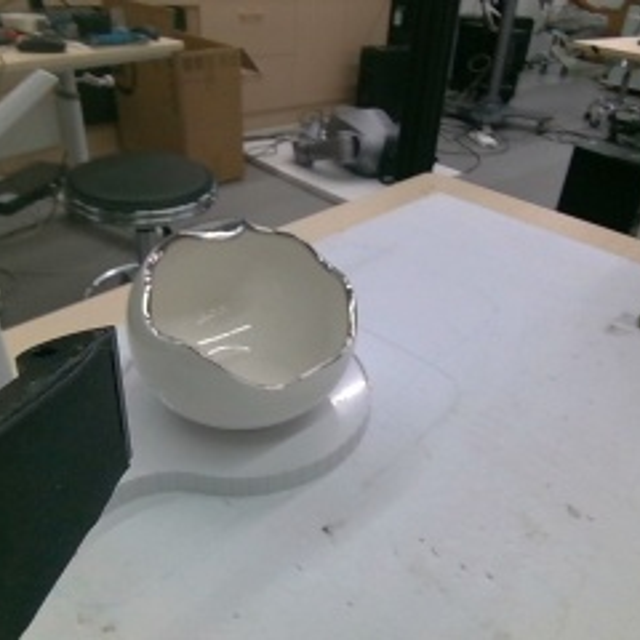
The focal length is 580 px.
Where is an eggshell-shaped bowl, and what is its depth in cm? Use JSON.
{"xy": [238, 302], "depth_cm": 38.1}
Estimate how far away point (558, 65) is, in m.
4.42
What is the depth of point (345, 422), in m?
0.36
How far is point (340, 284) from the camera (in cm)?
36.3
